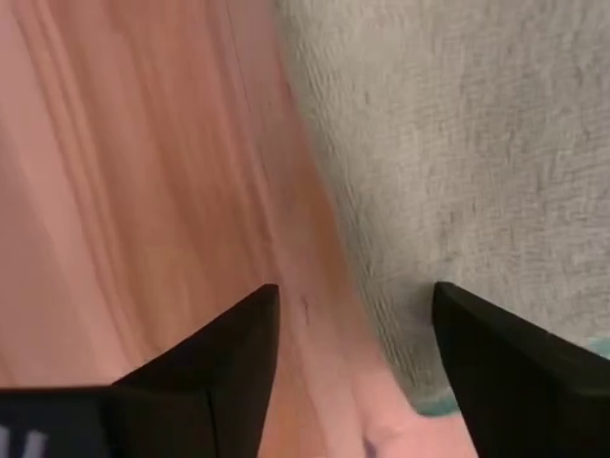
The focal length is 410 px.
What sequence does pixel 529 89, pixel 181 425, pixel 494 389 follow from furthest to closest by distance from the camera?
pixel 529 89 > pixel 494 389 > pixel 181 425

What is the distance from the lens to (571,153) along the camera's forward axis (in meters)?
0.105

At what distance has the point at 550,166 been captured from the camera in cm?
10.7

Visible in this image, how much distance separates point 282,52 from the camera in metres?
0.112

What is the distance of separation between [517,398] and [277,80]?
9.4cm

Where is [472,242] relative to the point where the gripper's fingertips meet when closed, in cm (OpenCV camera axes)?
(3.3, -1.5, 0.8)

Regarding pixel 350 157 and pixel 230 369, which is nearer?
pixel 230 369

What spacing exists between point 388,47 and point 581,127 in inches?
2.14

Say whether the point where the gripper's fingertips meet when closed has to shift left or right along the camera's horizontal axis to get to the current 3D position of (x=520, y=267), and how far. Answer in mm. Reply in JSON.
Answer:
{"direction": "right", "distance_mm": 47}

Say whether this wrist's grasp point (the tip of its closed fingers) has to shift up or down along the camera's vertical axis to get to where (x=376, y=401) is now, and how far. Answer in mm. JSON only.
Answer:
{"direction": "down", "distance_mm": 39}

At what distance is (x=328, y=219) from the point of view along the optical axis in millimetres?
122

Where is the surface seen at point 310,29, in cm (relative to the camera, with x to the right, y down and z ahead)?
(0.2, -5.3, 10.9)

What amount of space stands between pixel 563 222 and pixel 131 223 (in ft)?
0.425

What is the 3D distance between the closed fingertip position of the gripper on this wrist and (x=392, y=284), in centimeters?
1.9

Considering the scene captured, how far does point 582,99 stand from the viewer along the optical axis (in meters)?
0.101

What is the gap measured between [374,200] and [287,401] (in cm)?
7.7

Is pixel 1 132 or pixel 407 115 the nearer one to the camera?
pixel 407 115

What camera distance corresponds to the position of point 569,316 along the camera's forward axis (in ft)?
0.383

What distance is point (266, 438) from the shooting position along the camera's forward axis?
14.8 cm

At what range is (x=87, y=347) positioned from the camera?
0.498 ft

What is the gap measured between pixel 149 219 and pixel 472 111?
3.99 inches

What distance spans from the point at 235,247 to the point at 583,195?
0.101m

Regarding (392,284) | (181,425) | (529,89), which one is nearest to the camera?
(181,425)

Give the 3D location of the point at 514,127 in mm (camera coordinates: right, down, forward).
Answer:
(55, -27, 106)

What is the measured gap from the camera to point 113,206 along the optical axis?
0.440 ft

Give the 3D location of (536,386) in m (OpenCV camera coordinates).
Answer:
(0.036, 0.024, 0.062)
